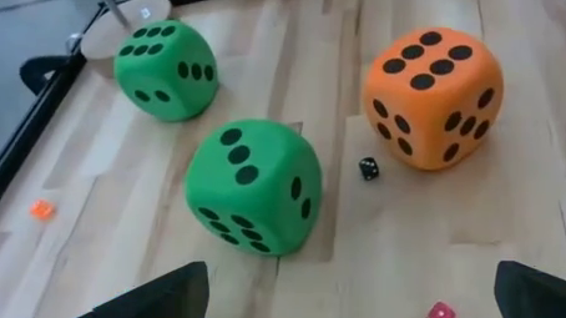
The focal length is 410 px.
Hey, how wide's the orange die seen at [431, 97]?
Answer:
roughly 4.0 inches
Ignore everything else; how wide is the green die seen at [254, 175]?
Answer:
roughly 4.1 inches
